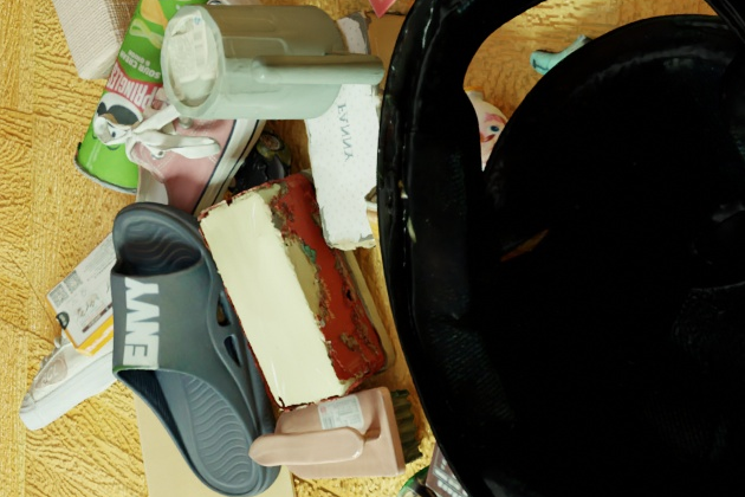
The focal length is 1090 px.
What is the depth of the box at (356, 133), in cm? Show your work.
Edge pixels: (361, 15), (332, 247)
Actual span across the line of sight: about 17.2 cm
Span in pixels = sqrt((361 - 332)^2 + (247 - 15)^2) = 234 px
Depth = focal length * actual span / span in pixels = 1090 * 17.2 / 234 = 80.1 cm
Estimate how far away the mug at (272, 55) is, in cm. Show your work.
Edge pixels: (160, 64), (382, 65)
Actual span across the line of sight: about 15.3 cm
Span in pixels = sqrt((382 - 160)^2 + (65 - 64)^2) = 222 px
Depth = focal length * actual span / span in pixels = 1090 * 15.3 / 222 = 75.1 cm
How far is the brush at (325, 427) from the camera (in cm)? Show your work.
Edge pixels: (249, 449), (418, 444)
Actual span across the line of sight: about 13.0 cm
Span in pixels = sqrt((418 - 249)^2 + (449 - 444)^2) = 169 px
Depth = focal length * actual span / span in pixels = 1090 * 13.0 / 169 = 83.8 cm
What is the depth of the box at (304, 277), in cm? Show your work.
Edge pixels: (253, 187), (342, 396)
Actual span across the line of sight: about 17.2 cm
Span in pixels = sqrt((342 - 253)^2 + (396 - 187)^2) = 227 px
Depth = focal length * actual span / span in pixels = 1090 * 17.2 / 227 = 82.6 cm
